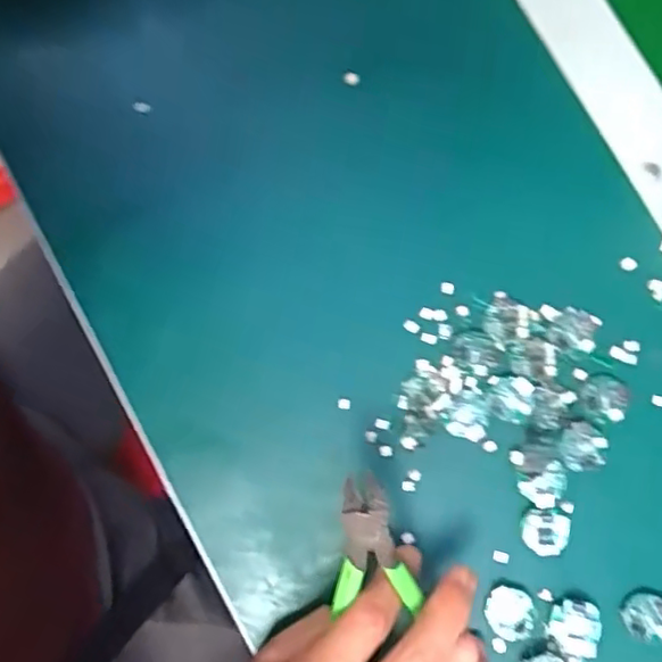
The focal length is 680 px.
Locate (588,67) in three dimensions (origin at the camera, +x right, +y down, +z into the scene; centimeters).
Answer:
(14.9, -15.2, 39.2)

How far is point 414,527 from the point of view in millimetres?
360

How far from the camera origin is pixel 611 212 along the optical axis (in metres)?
0.364

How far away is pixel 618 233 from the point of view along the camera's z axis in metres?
0.362

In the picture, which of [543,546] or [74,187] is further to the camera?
[74,187]

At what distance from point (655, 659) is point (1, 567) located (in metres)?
0.395

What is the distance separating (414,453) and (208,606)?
0.248m

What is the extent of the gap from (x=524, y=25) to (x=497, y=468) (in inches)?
9.37

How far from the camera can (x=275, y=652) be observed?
1.083 feet

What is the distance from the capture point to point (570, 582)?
350 millimetres

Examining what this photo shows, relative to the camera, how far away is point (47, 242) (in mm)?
381

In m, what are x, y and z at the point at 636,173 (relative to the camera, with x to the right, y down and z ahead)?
(0.166, -0.086, 0.370)

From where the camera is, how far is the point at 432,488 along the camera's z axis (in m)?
0.358

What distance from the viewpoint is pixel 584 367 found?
35.9 centimetres

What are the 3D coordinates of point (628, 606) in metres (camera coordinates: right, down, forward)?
(0.151, 0.140, 0.344)

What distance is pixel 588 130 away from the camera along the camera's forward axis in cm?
36.4

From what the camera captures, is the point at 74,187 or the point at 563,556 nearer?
the point at 563,556

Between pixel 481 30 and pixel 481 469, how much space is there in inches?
9.35

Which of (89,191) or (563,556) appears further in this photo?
(89,191)

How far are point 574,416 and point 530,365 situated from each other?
0.114 feet

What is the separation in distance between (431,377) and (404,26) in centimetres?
19.6
